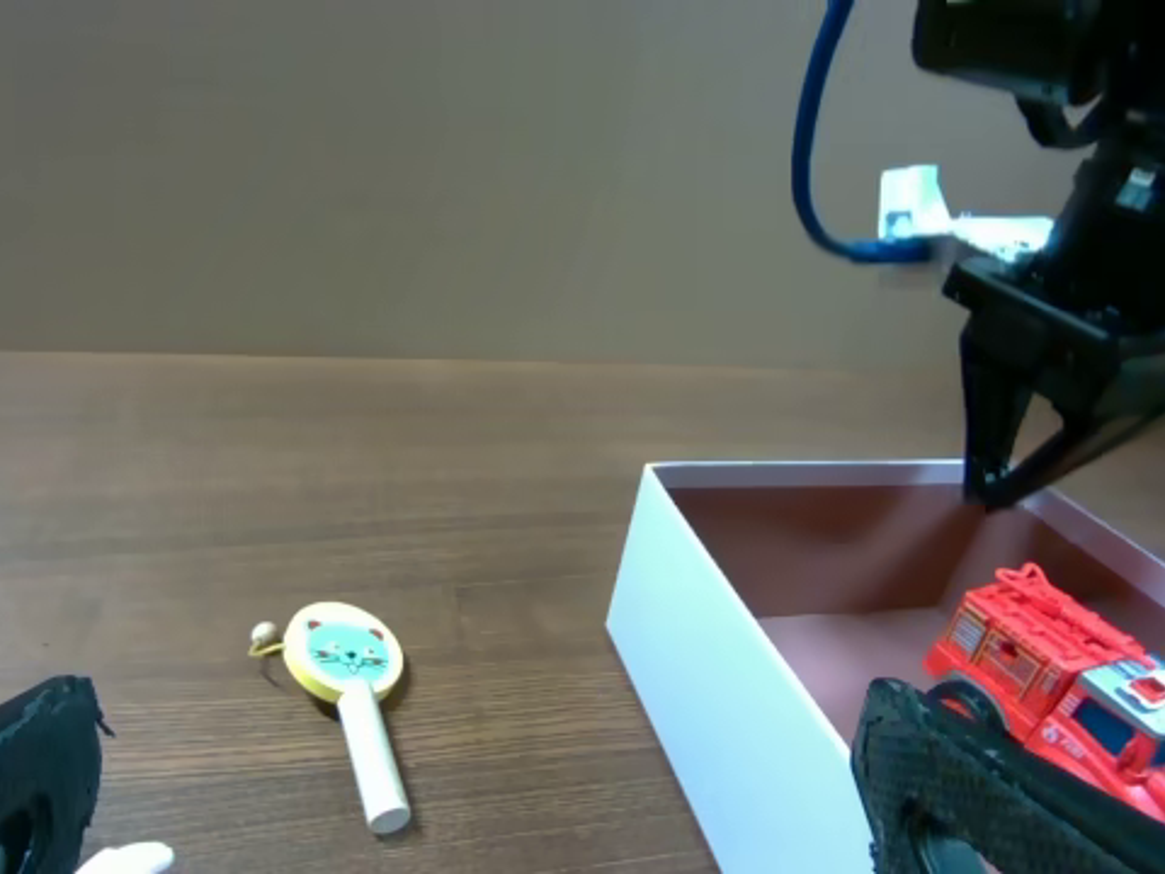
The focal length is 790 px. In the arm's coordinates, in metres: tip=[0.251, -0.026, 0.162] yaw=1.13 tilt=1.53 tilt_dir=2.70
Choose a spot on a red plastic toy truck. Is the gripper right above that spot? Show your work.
Red plastic toy truck: pixel (1032, 666)
Spot straight below the gripper: below the picture
Error right in the picture ~ 0.221 m
Error up in the picture ~ 0.151 m
Picture right, in the arm's axes = (cos(yaw), sin(yaw)) = (cos(1.13), sin(1.13)) = (0.427, 0.904)
Picture up, in the arm's axes = (-sin(yaw), cos(yaw)) = (-0.904, 0.427)
Move = error right * picture right + error up * picture up = 0.221 * (0.427, 0.904) + 0.151 * (-0.904, 0.427) = (-0.042, 0.264) m
Target = tip + move = (0.251, -0.026) + (-0.042, 0.264) = (0.209, 0.238) m
Length of the move = sqrt((-0.042)**2 + 0.264**2) = 0.267 m
Lined up (within 0.02 m)? 0.267 >= 0.02, so no
